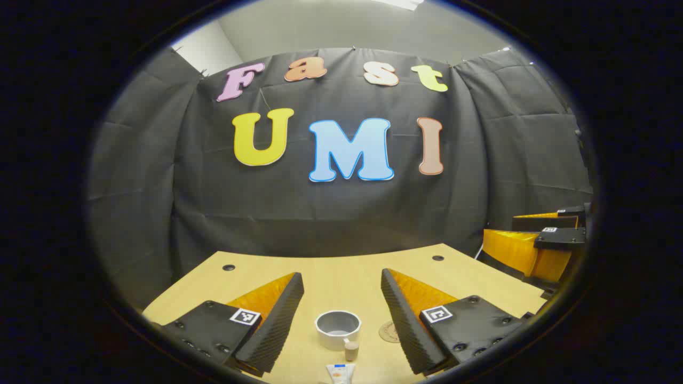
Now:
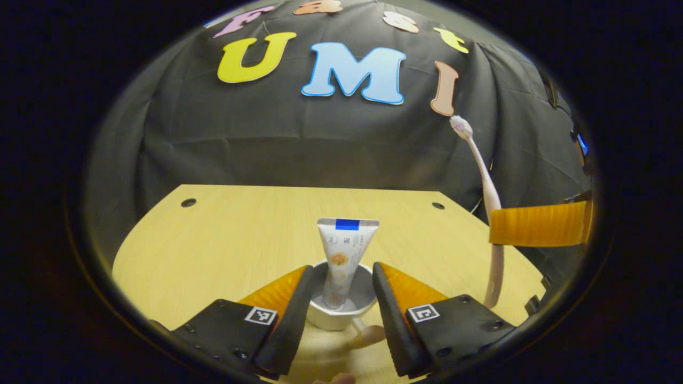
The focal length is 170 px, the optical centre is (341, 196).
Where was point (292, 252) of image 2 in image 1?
[311, 306]
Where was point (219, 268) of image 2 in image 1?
hidden
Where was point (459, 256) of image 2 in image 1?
hidden
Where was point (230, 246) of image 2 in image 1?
hidden
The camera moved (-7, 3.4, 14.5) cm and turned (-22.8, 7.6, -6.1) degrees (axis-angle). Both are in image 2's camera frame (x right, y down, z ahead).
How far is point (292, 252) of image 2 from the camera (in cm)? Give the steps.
Match in image 1: (311, 306)
Lens distortion: too large to triangulate
Depth ≈ 32.2 cm
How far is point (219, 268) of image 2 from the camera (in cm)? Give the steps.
Match in image 1: hidden, so can't triangulate
Depth ≈ 23.8 cm
